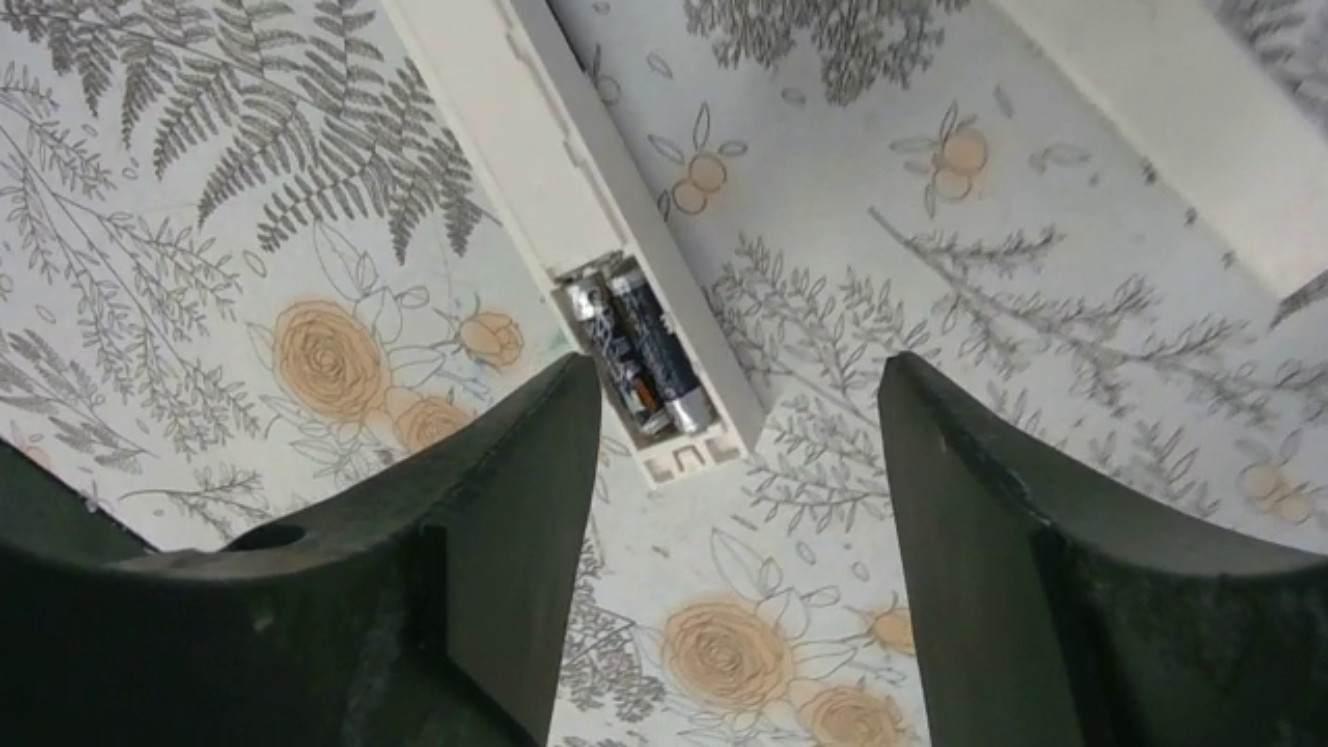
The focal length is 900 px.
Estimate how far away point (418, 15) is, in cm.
20.1
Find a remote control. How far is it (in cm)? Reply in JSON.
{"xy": [542, 152], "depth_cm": 20.4}
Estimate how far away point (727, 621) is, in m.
0.262
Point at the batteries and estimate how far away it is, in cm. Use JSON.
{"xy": [650, 351], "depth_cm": 21.4}
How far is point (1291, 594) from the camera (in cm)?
4.2
